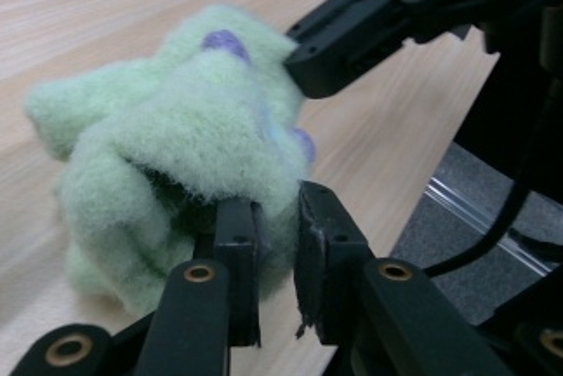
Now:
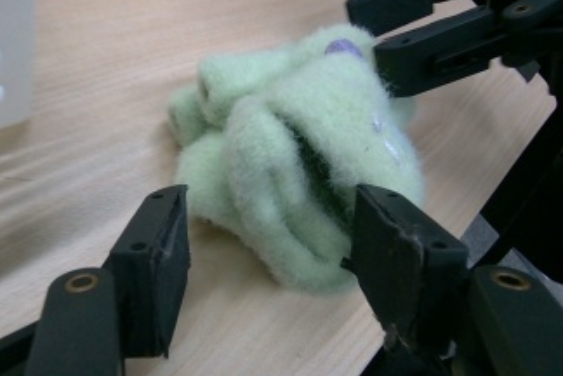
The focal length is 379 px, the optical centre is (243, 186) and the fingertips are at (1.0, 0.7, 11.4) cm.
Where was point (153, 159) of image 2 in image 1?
[56, 242]
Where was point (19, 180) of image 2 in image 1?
out of view
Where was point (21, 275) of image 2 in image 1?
out of view
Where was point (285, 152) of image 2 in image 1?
[135, 202]
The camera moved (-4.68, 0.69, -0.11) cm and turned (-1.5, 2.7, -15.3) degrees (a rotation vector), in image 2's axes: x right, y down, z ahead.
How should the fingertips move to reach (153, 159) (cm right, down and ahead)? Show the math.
Match in image 1: (56, 242)
Lens distortion: small
Without the rotation = (56, 242) rotated by (1.5, -2.7, 15.3) degrees = (27, 178)
Shift in x = 27 - 153 = -126 px
Pixels from centre = 27 - 243 = -216 px
Depth = (focal length * move right - pixels from centre * move ahead) / shift = (379 * (-4.68) - (-216) * (-0.11)) / (-126) = (-1773.72 - 23.76) / (-126) = -1797.48 / (-126) = 14.3 cm
Right of the camera = (x - centre x) * depth / focal length = (153 - 243) * 14.3 / 379 = -3.4 cm
Down from the camera = (y - centre y) * depth / focal length = (159 - 186) * 14.3 / 379 = -1.0 cm
From the fingertips = (right, down, depth) - fingertips = (-3.4, -1.0, 14.3) - (1.0, 0.7, 11.4) = (-4.4, -1.7, 2.9) cm
Between the fingers? no
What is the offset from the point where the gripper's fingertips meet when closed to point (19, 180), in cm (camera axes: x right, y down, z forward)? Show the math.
Match in image 1: out of view, so can't triangulate
Depth ≈ 11.6 cm
Right of the camera = (x - centre x) * depth / focal length = (19 - 243) * 11.6 / 379 = -6.9 cm
Down from the camera = (y - centre y) * depth / focal length = (180 - 186) * 11.6 / 379 = -0.2 cm
From the fingertips = (right, down, depth) - fingertips = (-6.9, -0.2, 11.6) - (1.0, 0.7, 11.4) = (-7.9, -0.9, 0.2) cm
Between the fingers? no
